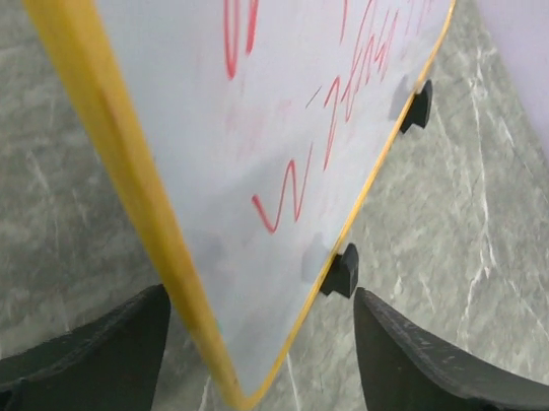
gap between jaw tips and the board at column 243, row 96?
7.6 centimeters from the fingertips.
